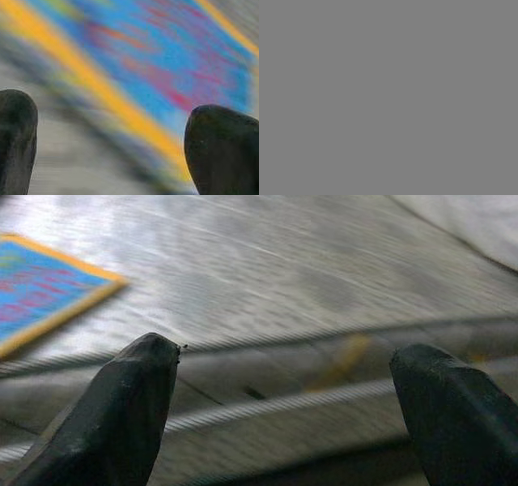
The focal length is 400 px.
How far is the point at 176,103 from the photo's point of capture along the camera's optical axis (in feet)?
0.57

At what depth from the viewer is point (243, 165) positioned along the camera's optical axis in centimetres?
7.7

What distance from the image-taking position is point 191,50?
21.6cm

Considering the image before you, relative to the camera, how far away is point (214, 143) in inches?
3.57

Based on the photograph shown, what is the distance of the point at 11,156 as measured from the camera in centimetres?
7.0

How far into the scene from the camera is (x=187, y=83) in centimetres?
19.3

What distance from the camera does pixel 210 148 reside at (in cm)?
9.4

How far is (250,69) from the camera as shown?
261mm

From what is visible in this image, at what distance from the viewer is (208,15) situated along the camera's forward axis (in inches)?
10.24

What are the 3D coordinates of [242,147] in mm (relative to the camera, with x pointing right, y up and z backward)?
(21, -9, -78)
